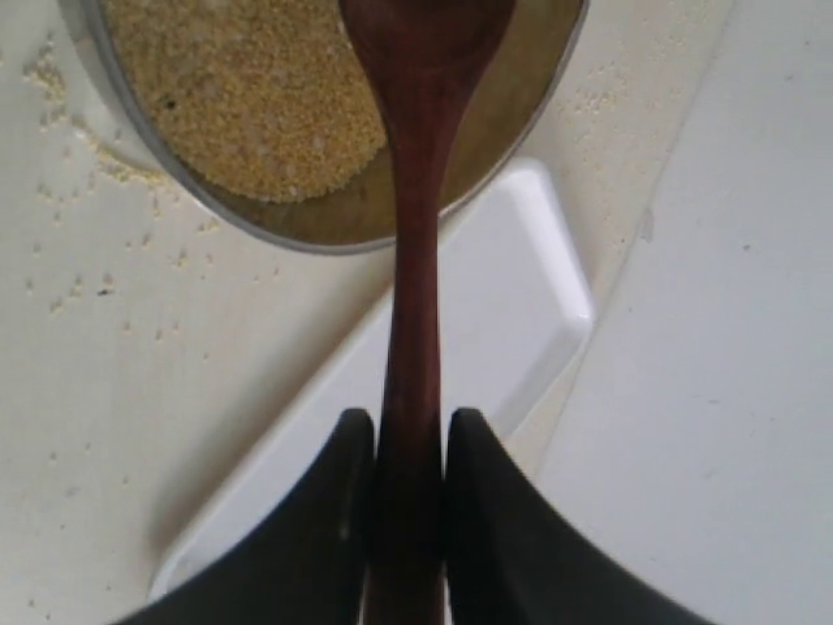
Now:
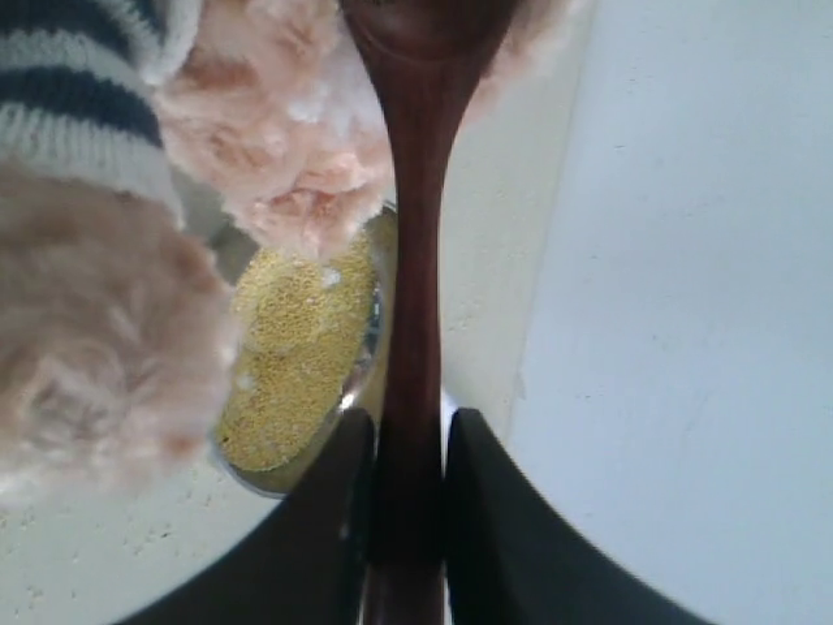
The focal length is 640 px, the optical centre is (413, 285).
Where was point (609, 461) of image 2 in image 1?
[757, 336]
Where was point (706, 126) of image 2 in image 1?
out of view
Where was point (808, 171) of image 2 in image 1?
out of view
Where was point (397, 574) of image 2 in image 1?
moved
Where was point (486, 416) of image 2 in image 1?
[594, 253]
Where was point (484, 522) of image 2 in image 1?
on the gripper
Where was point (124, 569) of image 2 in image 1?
[26, 335]
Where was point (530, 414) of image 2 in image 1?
[651, 263]
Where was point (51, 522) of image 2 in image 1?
out of view
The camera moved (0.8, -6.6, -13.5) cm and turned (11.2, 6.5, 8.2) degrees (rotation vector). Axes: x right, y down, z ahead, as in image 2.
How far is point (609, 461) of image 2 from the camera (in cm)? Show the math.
Same point in image 1: (757, 336)
Lens distortion: small
Without the rotation = (757, 336) rotated by (-11.2, -6.5, -8.2) degrees = (689, 415)
Shift in x = 689 - 609 = 80 px
Pixels from centre = 689 - 413 = 276 px
Depth = (focal length * move right - pixels from centre * move ahead) / shift = (640 * 0.8 - 276 * (-13.5)) / 80 = (512 - (-3726)) / 80 = 4238 / 80 = 53.0 cm
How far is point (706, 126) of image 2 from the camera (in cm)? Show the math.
Same point in image 1: out of view, so can't triangulate
Estimated depth: about 48.5 cm
